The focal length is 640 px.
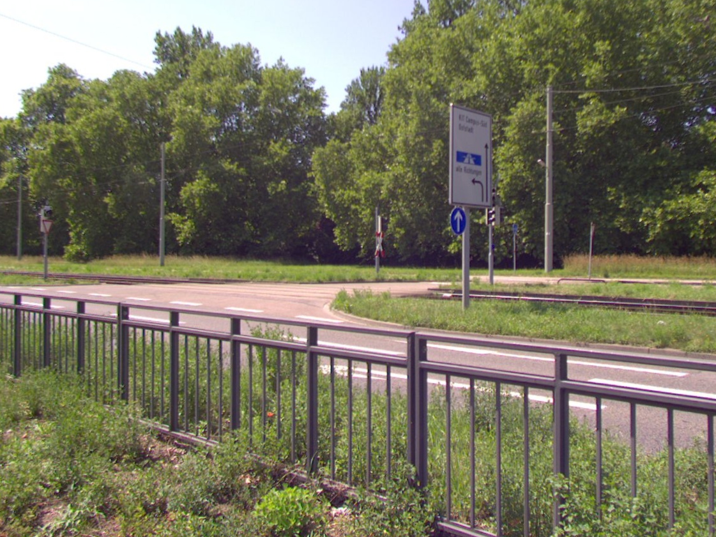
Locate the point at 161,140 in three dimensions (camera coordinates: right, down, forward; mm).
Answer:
(-21596, -13746, 70184)

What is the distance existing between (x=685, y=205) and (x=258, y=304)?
28.5 metres

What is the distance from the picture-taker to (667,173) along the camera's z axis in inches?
1581

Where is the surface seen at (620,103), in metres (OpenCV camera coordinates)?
(17.68, -10.81, 42.05)

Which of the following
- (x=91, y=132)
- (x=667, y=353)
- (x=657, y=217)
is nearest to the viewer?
(x=667, y=353)

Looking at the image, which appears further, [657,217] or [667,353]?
[657,217]

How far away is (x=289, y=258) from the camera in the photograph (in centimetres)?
7090

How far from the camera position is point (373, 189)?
52217 mm

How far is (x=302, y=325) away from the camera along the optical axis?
47.1 feet

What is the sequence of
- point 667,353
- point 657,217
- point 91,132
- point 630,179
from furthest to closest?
point 91,132, point 630,179, point 657,217, point 667,353

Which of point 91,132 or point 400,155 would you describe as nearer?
point 400,155

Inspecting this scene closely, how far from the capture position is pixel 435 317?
44.3 ft

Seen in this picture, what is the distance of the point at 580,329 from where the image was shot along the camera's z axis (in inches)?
440

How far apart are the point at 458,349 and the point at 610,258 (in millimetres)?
27612

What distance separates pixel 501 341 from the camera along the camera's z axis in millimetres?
11857

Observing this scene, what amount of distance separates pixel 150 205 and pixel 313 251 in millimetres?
20881

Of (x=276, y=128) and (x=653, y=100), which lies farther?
(x=276, y=128)

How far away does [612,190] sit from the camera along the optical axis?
3996 cm

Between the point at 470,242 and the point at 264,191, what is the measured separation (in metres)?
28.0

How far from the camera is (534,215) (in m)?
43.0

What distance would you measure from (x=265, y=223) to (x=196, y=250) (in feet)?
23.9

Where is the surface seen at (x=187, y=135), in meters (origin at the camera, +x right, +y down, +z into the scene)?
(-17.33, -13.22, 64.65)

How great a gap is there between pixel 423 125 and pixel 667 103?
55.5 ft
